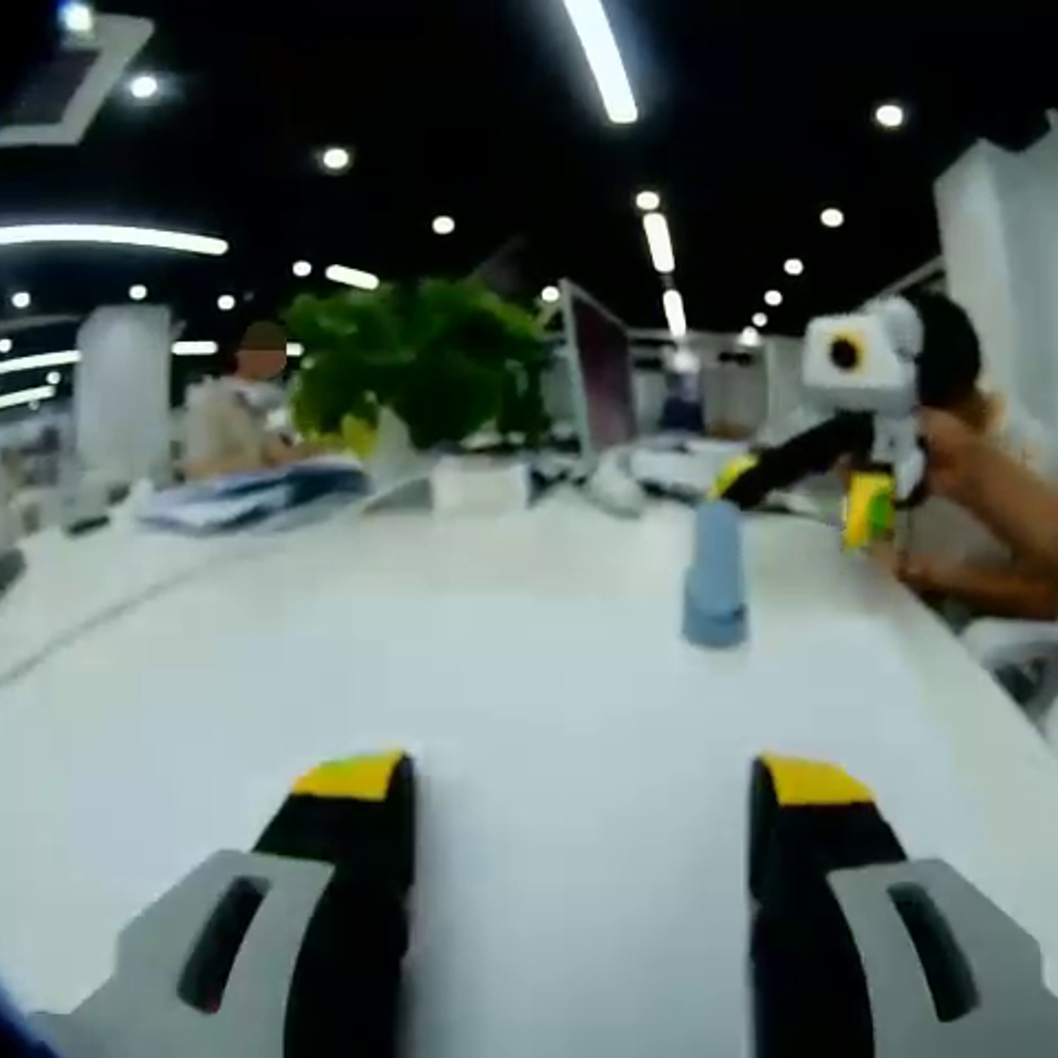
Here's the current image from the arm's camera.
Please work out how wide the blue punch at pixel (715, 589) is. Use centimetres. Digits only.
2.3

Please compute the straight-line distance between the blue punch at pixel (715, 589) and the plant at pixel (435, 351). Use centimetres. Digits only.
36.9

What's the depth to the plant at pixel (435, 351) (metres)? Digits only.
0.410

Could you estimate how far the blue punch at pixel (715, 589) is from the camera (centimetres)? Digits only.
18.3

